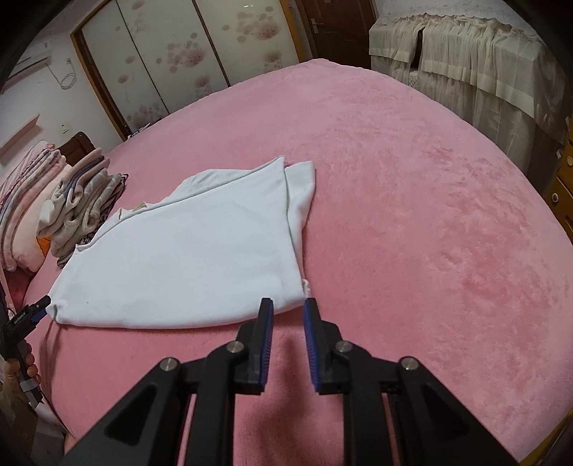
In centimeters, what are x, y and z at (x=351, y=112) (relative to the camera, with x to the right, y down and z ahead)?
(11.0, -23.3, 31.6)

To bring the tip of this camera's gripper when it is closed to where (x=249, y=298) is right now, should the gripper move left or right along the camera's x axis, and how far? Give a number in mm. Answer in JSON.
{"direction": "left", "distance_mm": 29}

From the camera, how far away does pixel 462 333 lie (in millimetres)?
101

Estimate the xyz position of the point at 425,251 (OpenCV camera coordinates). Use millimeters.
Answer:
(106, 3, 145)

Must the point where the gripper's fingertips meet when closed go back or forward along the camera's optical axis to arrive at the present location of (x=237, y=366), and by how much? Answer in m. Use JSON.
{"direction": "back", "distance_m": 0.058}

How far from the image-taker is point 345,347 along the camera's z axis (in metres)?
0.076

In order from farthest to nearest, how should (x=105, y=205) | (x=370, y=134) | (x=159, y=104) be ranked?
(x=159, y=104)
(x=105, y=205)
(x=370, y=134)

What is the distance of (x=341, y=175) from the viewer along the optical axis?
0.221 meters

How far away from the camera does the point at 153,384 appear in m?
0.053

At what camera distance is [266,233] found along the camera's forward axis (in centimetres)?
19.4

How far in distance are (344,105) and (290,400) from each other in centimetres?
43.8

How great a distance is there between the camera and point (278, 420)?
10.6cm

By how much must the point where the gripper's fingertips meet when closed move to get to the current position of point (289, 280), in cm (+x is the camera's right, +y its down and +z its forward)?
(0.0, -1.3, 2.3)

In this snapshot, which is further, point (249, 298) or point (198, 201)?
point (198, 201)

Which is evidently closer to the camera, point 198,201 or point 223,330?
point 223,330

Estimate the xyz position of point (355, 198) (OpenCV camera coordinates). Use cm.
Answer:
(6.4, -4.6, 19.7)

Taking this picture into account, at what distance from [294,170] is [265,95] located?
52.9cm

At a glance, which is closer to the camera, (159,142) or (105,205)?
(105,205)

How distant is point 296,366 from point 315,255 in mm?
87

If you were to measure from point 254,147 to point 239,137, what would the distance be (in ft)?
0.263

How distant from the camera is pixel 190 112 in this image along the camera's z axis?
0.871 m

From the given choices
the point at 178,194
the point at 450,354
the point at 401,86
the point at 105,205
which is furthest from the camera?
the point at 105,205

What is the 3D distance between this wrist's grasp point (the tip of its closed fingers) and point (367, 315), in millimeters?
54

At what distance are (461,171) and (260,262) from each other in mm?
237

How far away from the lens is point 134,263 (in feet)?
0.750

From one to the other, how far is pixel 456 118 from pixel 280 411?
47.4 centimetres

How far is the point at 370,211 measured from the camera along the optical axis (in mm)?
183
